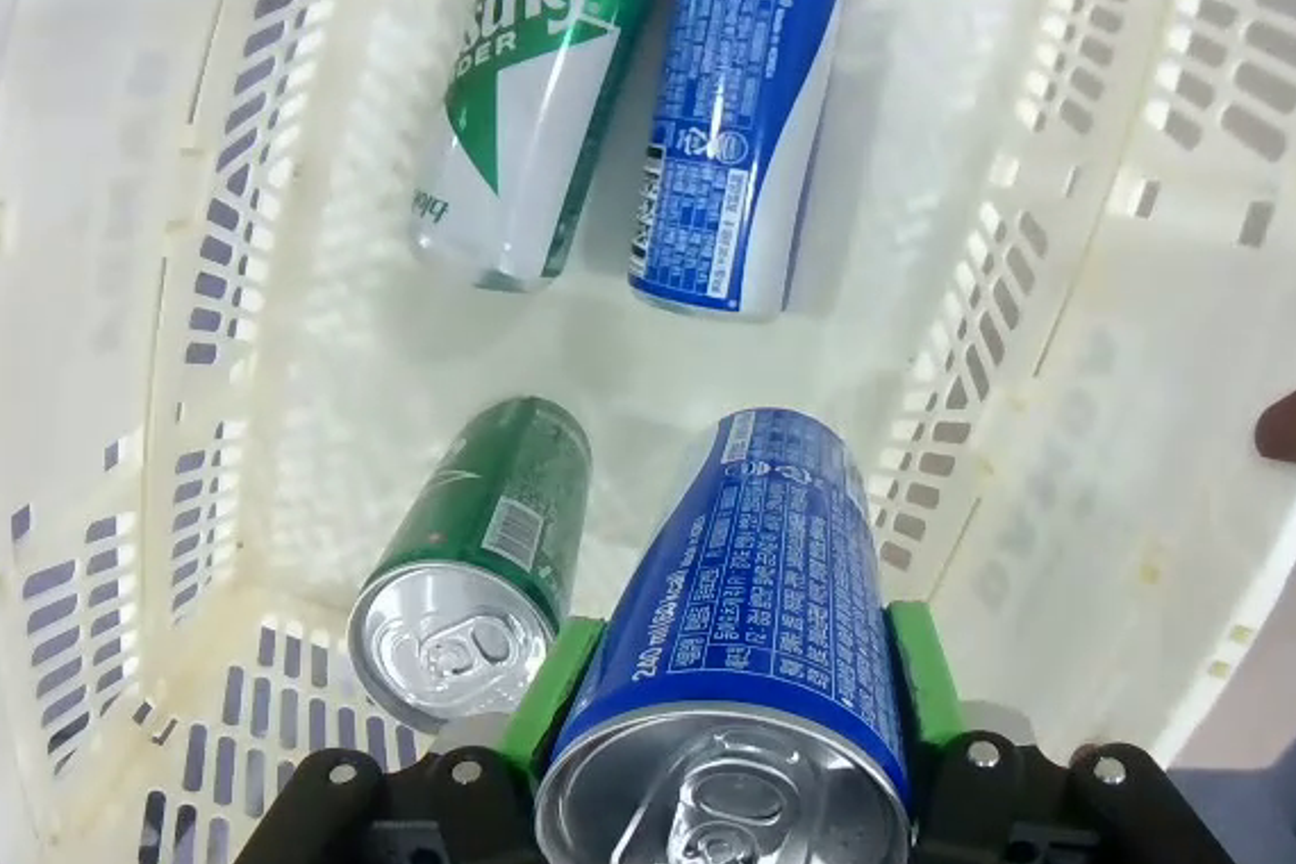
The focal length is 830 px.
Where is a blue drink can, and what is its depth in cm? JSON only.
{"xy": [721, 794], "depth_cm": 9.8}
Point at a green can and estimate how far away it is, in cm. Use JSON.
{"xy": [460, 612], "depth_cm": 18.1}
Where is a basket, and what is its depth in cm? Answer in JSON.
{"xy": [1106, 253], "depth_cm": 18.6}
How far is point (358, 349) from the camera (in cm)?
29.0
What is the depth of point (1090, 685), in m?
0.149
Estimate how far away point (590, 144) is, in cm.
23.4
